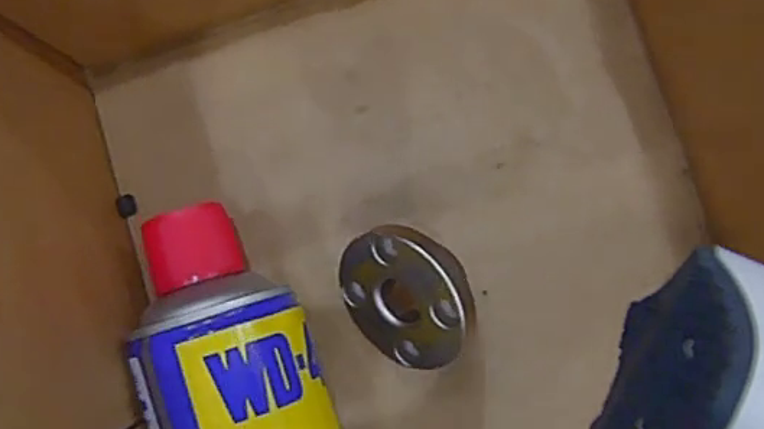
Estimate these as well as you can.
Measure the width of the small round metal flange from the image.
[a] 3.2 centimeters [b] 9.1 centimeters [c] 5.4 centimeters [d] 1.9 centimeters
Answer: [c] 5.4 centimeters
